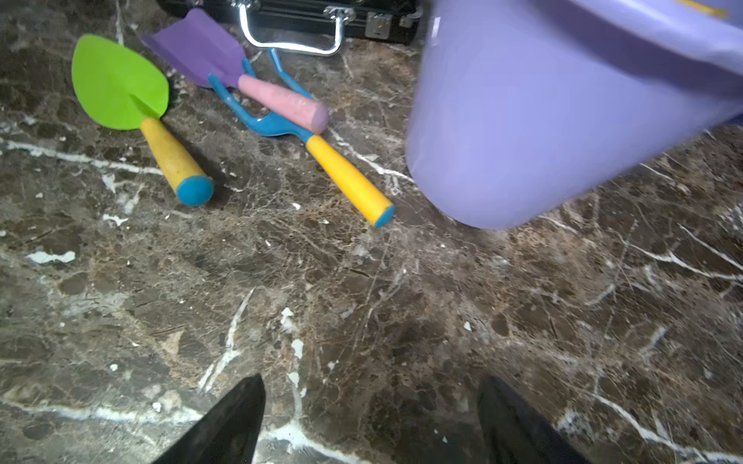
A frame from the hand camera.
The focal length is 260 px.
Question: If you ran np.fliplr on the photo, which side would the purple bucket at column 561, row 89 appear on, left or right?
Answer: left

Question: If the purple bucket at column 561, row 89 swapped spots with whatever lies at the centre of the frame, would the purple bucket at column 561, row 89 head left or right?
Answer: left

